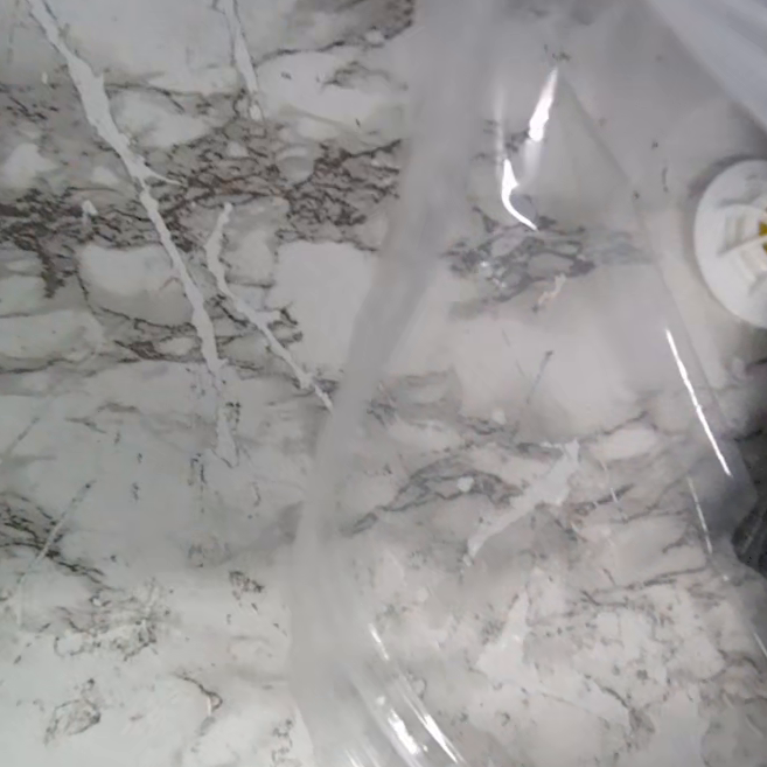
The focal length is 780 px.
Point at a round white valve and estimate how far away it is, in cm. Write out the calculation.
Pixel: (755, 238)
Opposite edges: (741, 321), (766, 158)
Size in the image = √((766 - 741)² + (321 - 158)²) = 165 px
Real size ≈ 5.5 cm
Distance = focal length × real size / size in the image = 780 × 5.5 / 165 = 26.0 cm
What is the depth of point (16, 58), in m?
0.24
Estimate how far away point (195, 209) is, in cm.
23.7
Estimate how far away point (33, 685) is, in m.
0.21
